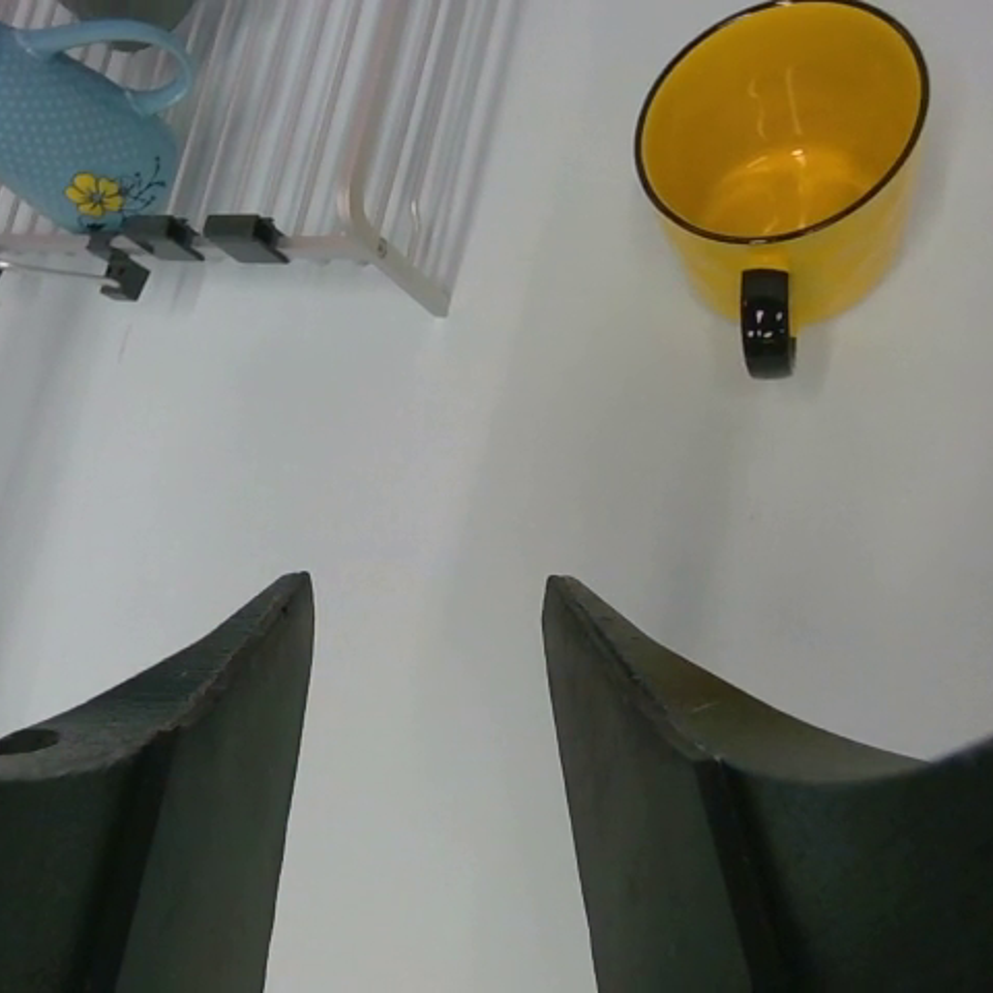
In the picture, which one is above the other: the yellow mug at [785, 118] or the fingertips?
the yellow mug at [785, 118]

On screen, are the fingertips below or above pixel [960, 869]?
above

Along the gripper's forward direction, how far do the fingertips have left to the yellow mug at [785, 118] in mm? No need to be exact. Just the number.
225

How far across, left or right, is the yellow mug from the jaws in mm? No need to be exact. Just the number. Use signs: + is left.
-136

